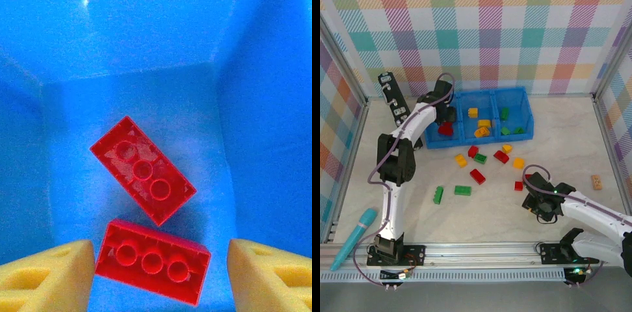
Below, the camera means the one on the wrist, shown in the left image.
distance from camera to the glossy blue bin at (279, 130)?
9.9cm.
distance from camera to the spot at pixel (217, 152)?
17.7cm.
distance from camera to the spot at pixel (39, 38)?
12.9cm.
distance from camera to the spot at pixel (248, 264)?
7.3cm.
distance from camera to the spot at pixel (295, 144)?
8.9cm.
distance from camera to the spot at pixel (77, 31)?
12.8cm.
